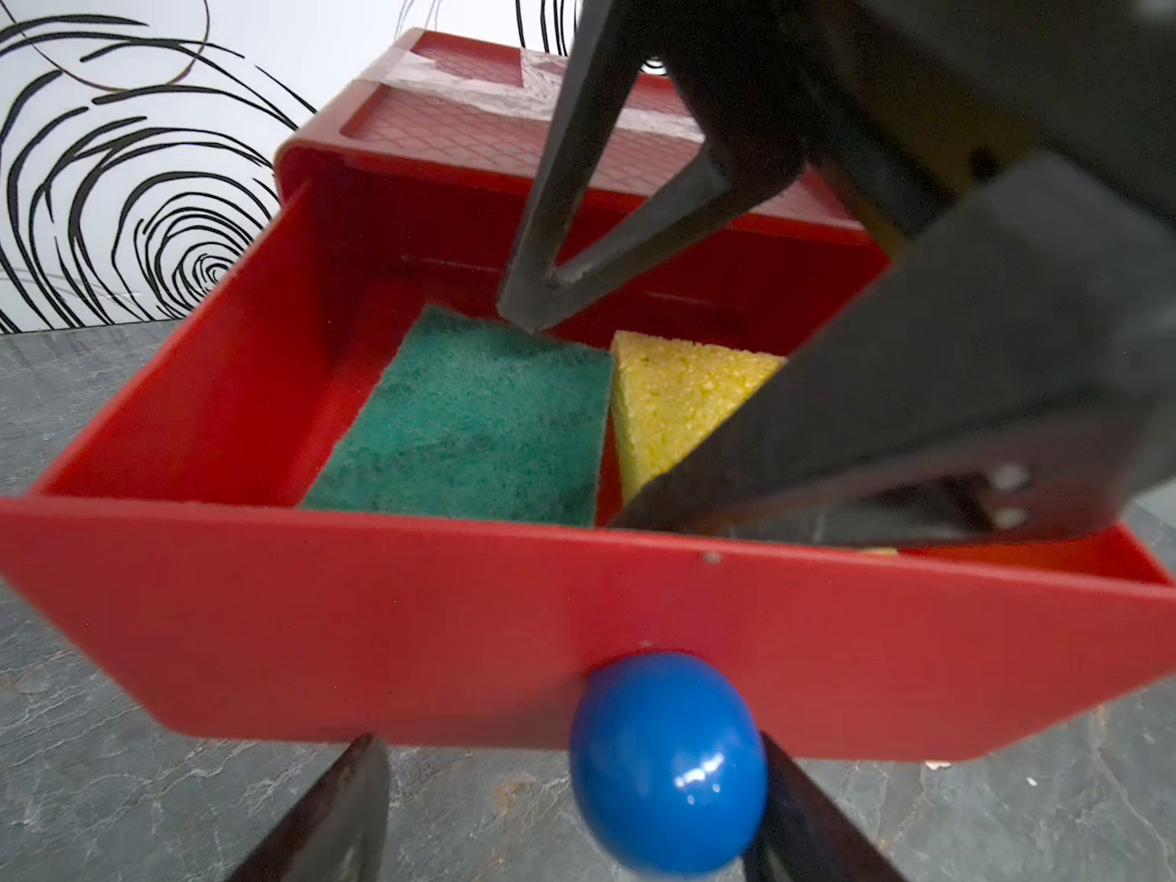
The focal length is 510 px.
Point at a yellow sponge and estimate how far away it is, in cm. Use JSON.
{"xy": [682, 384], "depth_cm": 15.8}
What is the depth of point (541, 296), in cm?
13.2
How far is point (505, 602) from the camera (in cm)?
7.4
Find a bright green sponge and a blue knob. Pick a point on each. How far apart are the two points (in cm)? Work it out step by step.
Bright green sponge: pixel (473, 437), depth ≈ 14.3 cm
Blue knob: pixel (667, 759), depth ≈ 7.2 cm
Difference in the image plane ≈ 5.9 cm
Depth difference = 14.3 - 7.2 = 7.1 cm
Total distance = √(difference in the image plane² + depth difference²) = √(5.9² + 7.1²) = 9.2 cm
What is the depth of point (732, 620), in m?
0.078
